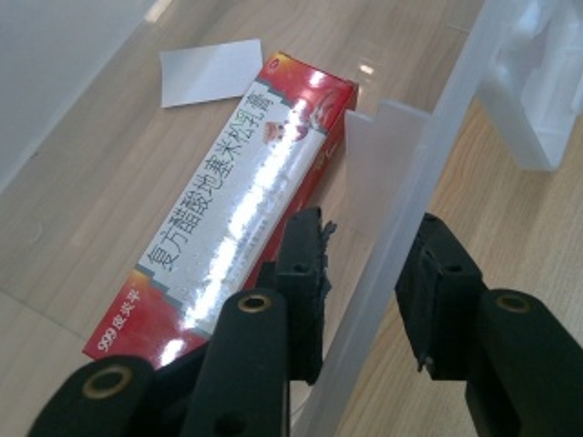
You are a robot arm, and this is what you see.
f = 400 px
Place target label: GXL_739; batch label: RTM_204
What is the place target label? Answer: GXL_739
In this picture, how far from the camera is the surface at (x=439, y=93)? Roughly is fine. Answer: 186 mm.
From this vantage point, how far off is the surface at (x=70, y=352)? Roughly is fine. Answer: 171 mm.
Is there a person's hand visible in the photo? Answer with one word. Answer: No
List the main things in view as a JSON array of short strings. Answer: ["red and white medicine box", "white card-like piece", "translucent plastic bin", "black gripper fingers", "wood-look surface"]
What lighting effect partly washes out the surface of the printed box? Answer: Bright glare
